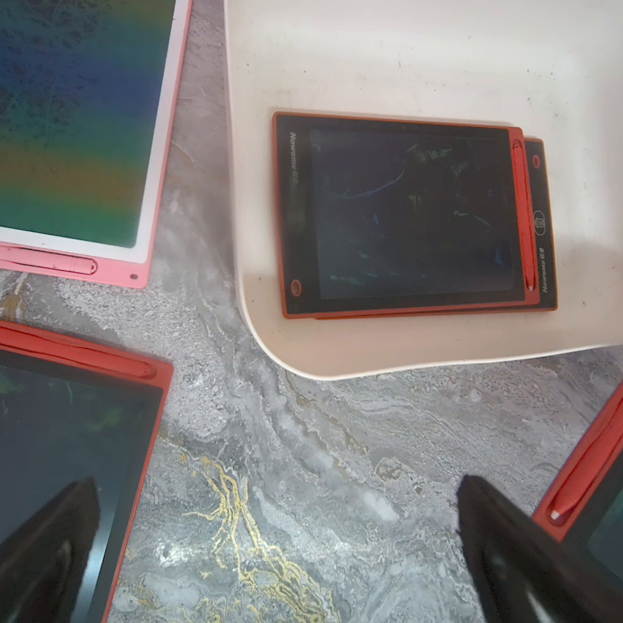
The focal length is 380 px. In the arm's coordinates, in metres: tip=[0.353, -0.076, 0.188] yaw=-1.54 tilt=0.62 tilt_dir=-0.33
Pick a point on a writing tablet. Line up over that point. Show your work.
Writing tablet: at (406, 220)
Spot straight below the gripper: (217, 388)
Gap right in the picture ≈ 0.147 m
Gap up in the picture ≈ 0.118 m
Picture right, in the arm's axes = (cos(yaw), sin(yaw)) = (cos(-1.54), sin(-1.54)) = (0.031, -1.000)
Picture up, in the arm's axes = (-sin(yaw), cos(yaw)) = (1.000, 0.031)
Move = gap right · picture right + gap up · picture up = 0.147 · (0.031, -1.000) + 0.118 · (1.000, 0.031) = (0.123, -0.143) m
Goal = tip + move = (0.353, -0.076) + (0.123, -0.143) = (0.476, -0.219) m
Distance to move = √(0.123² + (-0.143)²) = 0.189 m
Lined up before moving (within 0.02 m)? 0.189 ≥ 0.02, so no
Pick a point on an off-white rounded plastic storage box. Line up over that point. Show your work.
Off-white rounded plastic storage box: at (555, 50)
Spot straight below the gripper: (217, 388)
Gap right in the picture ≈ 0.295 m
Gap up in the picture ≈ 0.268 m
Picture right, in the arm's axes = (cos(yaw), sin(yaw)) = (cos(-1.54), sin(-1.54)) = (0.031, -1.000)
Picture up, in the arm's axes = (-sin(yaw), cos(yaw)) = (1.000, 0.031)
Move = gap right · picture right + gap up · picture up = 0.295 · (0.031, -1.000) + 0.268 · (1.000, 0.031) = (0.277, -0.287) m
Goal = tip + move = (0.353, -0.076) + (0.277, -0.287) = (0.630, -0.363) m
Distance to move = √(0.277² + (-0.287)²) = 0.399 m
Lined up before moving (within 0.02 m)? 0.399 ≥ 0.02, so no
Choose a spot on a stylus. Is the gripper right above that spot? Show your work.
Stylus: at (596, 455)
Spot straight below the gripper: (217, 388)
Gap right in the picture ≈ 0.200 m
Gap up in the picture ≈ -0.028 m
Picture right, in the arm's axes = (cos(yaw), sin(yaw)) = (cos(-1.54), sin(-1.54)) = (0.031, -1.000)
Picture up, in the arm's axes = (-sin(yaw), cos(yaw)) = (1.000, 0.031)
Move = gap right · picture right + gap up · picture up = 0.200 · (0.031, -1.000) + (-0.028) · (1.000, 0.031) = (-0.022, -0.201) m
Goal = tip + move = (0.353, -0.076) + (-0.022, -0.201) = (0.331, -0.277) m
Distance to move = √((-0.022)² + (-0.201)²) = 0.202 m
Lined up (within 0.02 m)? 0.202 ≥ 0.02, so no
